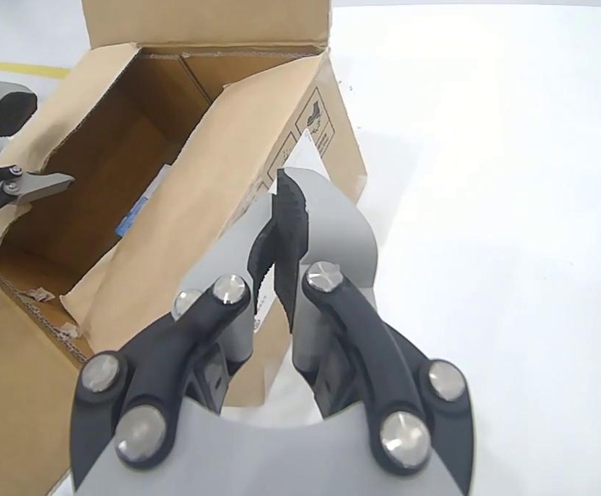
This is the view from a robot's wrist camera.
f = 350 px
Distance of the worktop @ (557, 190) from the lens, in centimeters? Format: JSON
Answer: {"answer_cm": 28.8}
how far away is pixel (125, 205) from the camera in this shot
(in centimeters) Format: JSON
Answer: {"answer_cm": 44.0}
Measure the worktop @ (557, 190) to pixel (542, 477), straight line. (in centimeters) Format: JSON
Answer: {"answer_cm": 20.7}
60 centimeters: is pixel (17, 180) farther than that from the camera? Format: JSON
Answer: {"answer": false}
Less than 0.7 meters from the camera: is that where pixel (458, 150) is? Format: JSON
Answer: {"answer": true}
